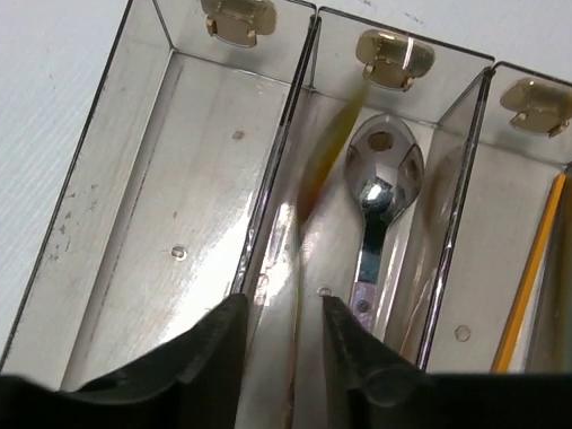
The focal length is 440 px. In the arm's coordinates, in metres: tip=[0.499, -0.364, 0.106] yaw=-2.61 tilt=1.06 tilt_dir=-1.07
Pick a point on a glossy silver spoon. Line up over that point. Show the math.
Glossy silver spoon: at (383, 184)
Where the gripper would land: (279, 316)
Offset right in the picture ≈ 0.053 m
Offset up in the picture ≈ 0.068 m
Picture right, in the arm's axes = (cos(yaw), sin(yaw)) = (cos(-2.61), sin(-2.61)) = (-0.862, -0.507)
Picture up, in the arm's axes = (-sin(yaw), cos(yaw)) = (0.507, -0.862)
Move = offset right × picture right + offset up × picture up = 0.053 × (-0.862, -0.507) + 0.068 × (0.507, -0.862) = (-0.011, -0.085) m
Target = tip + move = (0.499, -0.364) + (-0.011, -0.085) = (0.488, -0.449) m
Distance to move = √((-0.011)² + (-0.085)²) = 0.086 m
Lined up before moving (within 0.02 m)? 0.086 ≥ 0.02, so no
